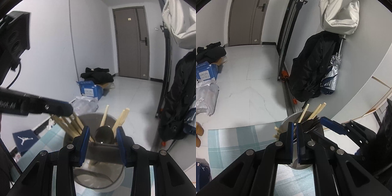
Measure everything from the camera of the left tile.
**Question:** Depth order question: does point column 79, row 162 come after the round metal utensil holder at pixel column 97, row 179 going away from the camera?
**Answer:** No.

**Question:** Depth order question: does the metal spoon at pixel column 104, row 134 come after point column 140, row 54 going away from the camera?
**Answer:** No.

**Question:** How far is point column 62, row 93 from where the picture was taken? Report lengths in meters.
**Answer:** It's about 1.167 m away.

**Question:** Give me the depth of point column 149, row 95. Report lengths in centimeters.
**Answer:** Approximately 138.1 cm.

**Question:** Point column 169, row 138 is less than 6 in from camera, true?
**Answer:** No.

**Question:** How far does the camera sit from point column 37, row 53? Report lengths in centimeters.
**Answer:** Maybe 76.1 cm.

